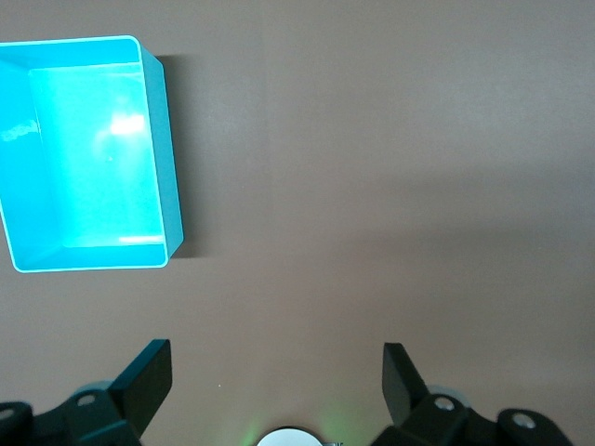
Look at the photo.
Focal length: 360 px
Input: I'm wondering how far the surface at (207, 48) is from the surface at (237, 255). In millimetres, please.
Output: around 339mm
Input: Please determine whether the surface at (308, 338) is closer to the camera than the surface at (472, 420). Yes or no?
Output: no
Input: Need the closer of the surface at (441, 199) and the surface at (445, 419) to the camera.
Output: the surface at (445, 419)
